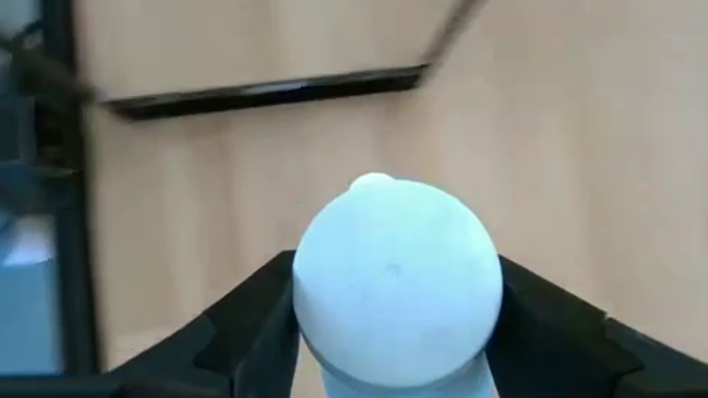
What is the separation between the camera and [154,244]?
32.4 centimetres

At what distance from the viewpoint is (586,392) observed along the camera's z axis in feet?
0.218

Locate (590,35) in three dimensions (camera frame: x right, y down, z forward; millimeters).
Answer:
(174, -121, 353)

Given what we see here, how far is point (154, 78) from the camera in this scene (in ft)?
0.936

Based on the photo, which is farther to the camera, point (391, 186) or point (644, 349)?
point (391, 186)

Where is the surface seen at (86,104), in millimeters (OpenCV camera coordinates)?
(-183, -65, 325)

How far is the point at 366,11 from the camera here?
296mm

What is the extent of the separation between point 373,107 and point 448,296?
0.266 metres

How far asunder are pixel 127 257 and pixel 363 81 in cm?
19.9

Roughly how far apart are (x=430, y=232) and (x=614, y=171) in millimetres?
312

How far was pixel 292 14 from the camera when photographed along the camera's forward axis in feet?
0.960

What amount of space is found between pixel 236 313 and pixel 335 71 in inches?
9.46

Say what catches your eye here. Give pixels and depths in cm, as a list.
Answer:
- cap [457, 311]: 8.5 cm
- white medicine bottle [394, 286]: 8.7 cm

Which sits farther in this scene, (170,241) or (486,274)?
(170,241)

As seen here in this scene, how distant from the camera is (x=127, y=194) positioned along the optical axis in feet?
1.065

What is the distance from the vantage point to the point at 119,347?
1.047ft

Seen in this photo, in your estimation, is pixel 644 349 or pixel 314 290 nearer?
pixel 644 349

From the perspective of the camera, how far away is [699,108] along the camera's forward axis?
0.355m
